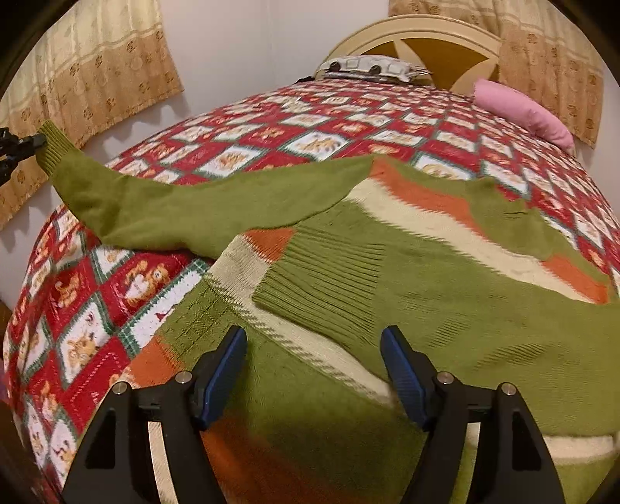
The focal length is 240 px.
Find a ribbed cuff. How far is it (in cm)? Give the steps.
Position in the image: (321, 286)
Endpoints: (266, 272), (374, 298)
Apparent size = √((374 − 266)² + (298 − 272)²) = 111 px
Physical size ≈ 6.9 cm
Depth = focal length × physical size ÷ apparent size = 240 × 6.9 ÷ 111 = 14.9 cm
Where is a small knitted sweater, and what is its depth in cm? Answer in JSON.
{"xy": [330, 252], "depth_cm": 16.0}
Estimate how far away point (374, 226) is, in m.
0.177
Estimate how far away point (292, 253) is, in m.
0.161
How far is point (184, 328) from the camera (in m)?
0.132
